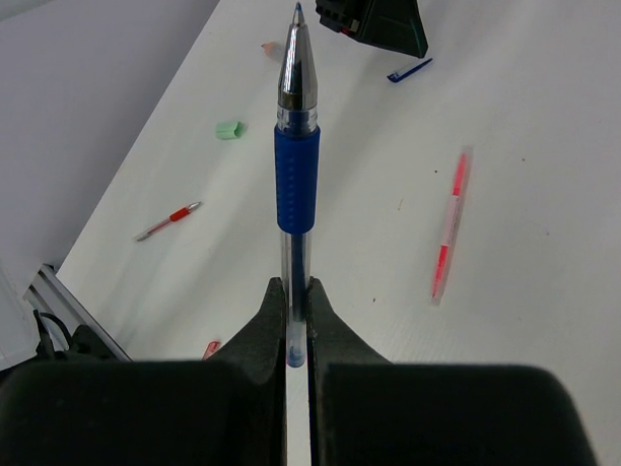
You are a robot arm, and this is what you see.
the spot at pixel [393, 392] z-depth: 3.3cm
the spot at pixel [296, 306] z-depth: 12.9cm
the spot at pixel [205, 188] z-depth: 55.0cm
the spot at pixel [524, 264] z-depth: 31.6cm
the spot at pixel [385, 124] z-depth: 43.5cm
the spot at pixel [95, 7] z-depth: 63.6cm
